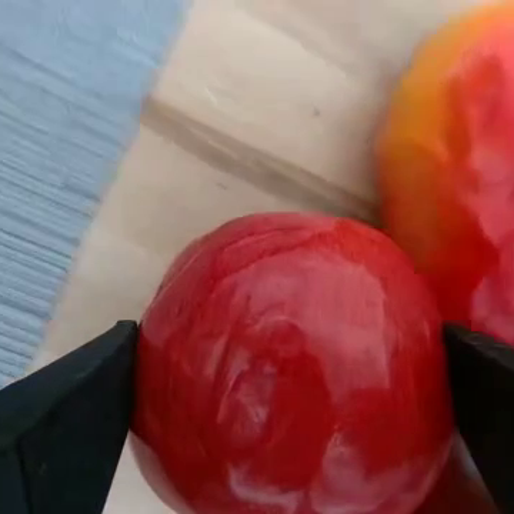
Suppose a cable pulls the orange-yellow pepper seen at (484, 154) and the red apple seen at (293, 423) toward the lens at the same speed. Does the red apple arrive first? yes
If a tag for the gripper must sit beside it facing away from the orange-yellow pepper seen at (484, 154), should it go on the gripper's left or right side? left
If the arm on the image's left takes whichever of the two is further left, which does it take, the orange-yellow pepper seen at (484, 154) or the red apple? the red apple
